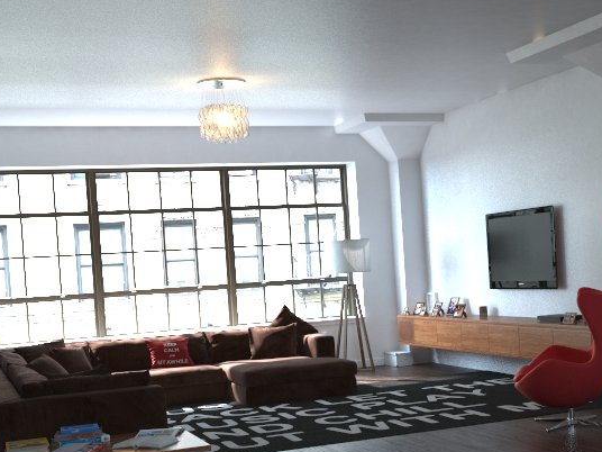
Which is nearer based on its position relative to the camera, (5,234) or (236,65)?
(236,65)

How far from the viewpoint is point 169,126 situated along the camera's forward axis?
11.7 m

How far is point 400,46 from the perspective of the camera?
8.00 metres

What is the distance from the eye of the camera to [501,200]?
1055 cm

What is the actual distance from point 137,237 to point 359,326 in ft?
9.28

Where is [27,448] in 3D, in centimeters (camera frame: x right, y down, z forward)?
(-162, 132, 604)

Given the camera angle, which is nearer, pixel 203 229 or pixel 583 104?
pixel 583 104

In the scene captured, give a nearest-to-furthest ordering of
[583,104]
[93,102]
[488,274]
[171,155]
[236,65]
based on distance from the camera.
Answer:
1. [236,65]
2. [583,104]
3. [93,102]
4. [488,274]
5. [171,155]

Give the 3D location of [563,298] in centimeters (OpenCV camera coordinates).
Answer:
(255, 70, 950)

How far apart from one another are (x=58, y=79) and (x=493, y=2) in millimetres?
3876

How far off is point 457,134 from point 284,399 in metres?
3.86

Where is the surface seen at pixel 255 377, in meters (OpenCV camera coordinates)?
(-0.43, 1.43, 9.41)

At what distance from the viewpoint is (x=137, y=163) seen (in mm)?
11593

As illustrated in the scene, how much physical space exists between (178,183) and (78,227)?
4.17 ft

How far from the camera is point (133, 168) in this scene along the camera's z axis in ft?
39.0

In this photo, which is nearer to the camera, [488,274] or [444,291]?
[488,274]

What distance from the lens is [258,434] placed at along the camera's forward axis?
7751 mm

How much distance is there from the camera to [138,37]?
7.34m

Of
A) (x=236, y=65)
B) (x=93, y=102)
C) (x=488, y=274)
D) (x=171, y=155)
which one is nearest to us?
(x=236, y=65)

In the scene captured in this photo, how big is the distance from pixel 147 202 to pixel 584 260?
17.4 ft

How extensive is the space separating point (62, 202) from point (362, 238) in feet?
11.3

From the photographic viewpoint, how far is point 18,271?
37.5 ft

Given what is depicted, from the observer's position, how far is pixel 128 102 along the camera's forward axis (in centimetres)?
1003
